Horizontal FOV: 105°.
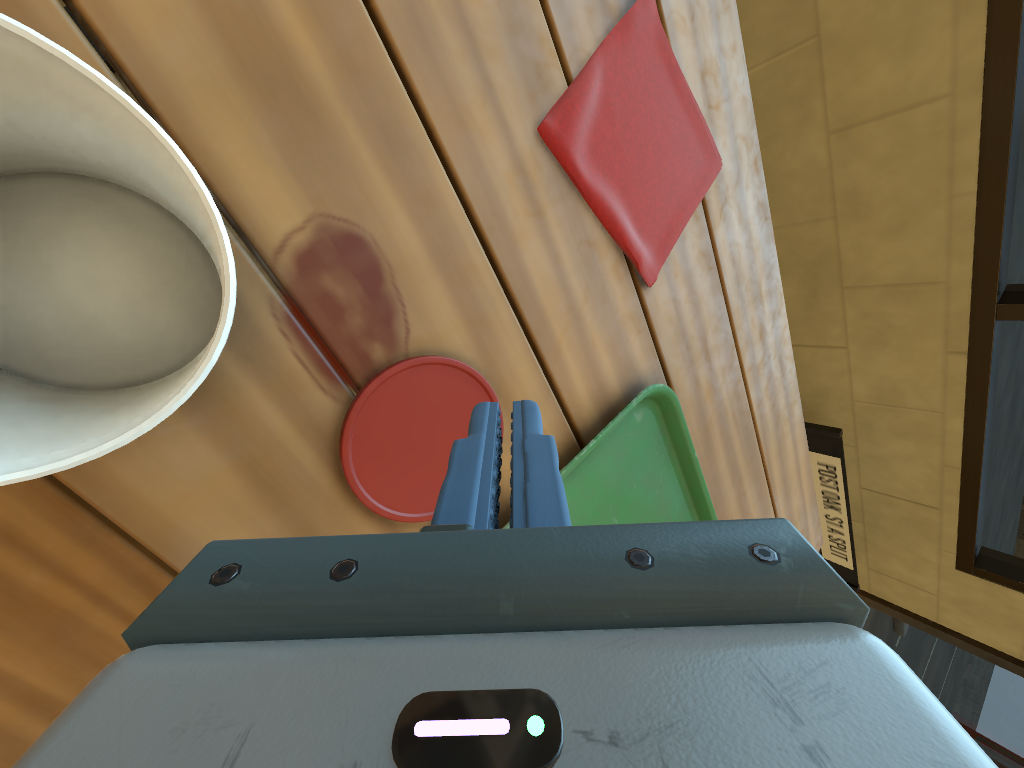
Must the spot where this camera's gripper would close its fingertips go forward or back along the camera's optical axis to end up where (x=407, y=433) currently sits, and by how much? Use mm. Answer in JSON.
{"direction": "forward", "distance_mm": 138}

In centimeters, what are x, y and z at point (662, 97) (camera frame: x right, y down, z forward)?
(15.6, -29.8, 40.9)

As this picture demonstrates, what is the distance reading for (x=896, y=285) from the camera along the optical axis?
1.01 meters

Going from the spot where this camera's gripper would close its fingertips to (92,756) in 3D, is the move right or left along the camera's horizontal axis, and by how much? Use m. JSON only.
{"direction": "left", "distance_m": 0.045}

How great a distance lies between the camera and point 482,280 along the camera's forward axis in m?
0.33

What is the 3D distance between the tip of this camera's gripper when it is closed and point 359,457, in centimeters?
16.6

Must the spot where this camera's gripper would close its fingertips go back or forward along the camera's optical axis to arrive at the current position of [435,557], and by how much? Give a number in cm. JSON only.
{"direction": "back", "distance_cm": 9.4}

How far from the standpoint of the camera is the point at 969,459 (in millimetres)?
1129

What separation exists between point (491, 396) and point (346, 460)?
123 millimetres

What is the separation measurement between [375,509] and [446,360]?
0.406 ft

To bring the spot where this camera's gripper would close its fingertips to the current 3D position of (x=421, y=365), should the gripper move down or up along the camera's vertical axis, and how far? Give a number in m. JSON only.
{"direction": "up", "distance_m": 0.030}

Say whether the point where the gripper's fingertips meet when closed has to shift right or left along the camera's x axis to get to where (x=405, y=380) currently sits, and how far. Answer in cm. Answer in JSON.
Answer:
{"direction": "left", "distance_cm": 7.8}

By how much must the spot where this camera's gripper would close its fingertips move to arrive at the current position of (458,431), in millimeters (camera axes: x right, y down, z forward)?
(-42, 23, 162)

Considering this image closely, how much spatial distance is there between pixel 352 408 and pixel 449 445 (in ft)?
0.27

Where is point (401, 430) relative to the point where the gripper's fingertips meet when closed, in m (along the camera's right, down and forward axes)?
(-0.082, 0.019, 0.135)

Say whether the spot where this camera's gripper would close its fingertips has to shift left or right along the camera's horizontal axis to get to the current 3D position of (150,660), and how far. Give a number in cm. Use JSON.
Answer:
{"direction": "left", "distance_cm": 4.8}

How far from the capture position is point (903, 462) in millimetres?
1271

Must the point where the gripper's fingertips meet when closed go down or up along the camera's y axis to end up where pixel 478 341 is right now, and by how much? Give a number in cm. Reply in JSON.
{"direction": "up", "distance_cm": 5.2}

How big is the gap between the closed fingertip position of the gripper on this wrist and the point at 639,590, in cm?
10.6

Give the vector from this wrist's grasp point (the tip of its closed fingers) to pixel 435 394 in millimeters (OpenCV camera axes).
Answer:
(-58, -8, 146)
